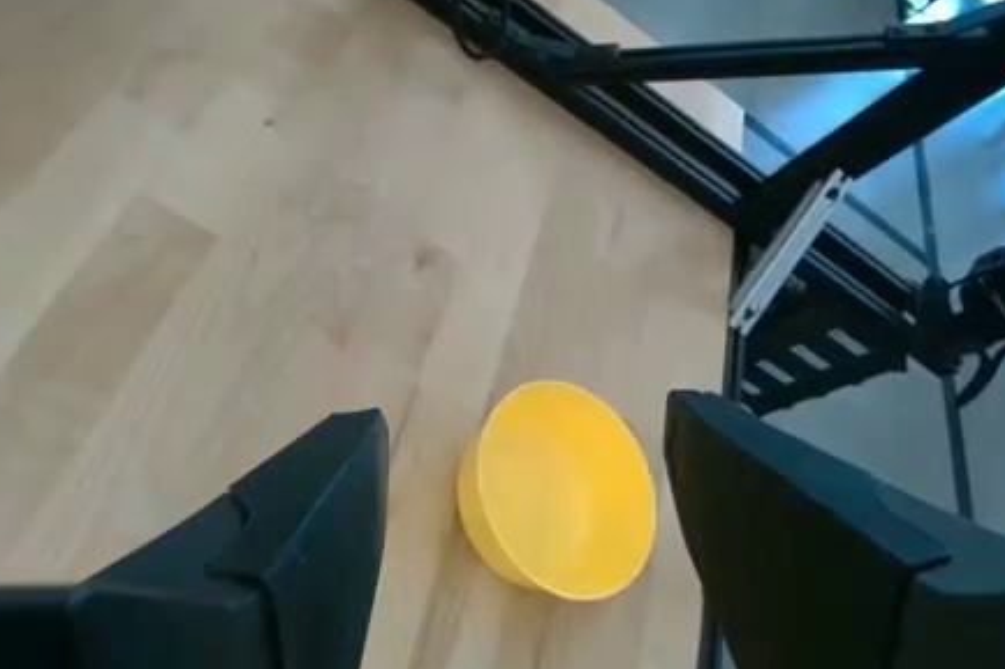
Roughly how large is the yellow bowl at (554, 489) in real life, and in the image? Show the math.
Real size ≈ 11.2 cm
Edges: (476, 443), (649, 545)
Size in the image = √((649 − 476)² + (545 − 443)²) = 201 px
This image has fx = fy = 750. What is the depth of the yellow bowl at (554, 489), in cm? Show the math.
Depth = focal length × real size / size in the image = 750 × 11.2 / 201 = 41.8 cm
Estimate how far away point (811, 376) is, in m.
0.78
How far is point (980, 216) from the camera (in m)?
3.11
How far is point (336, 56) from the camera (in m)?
0.53
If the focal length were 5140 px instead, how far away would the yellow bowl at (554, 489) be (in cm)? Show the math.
Depth = focal length × real size / size in the image = 5140 × 11.2 / 201 = 286.4 cm
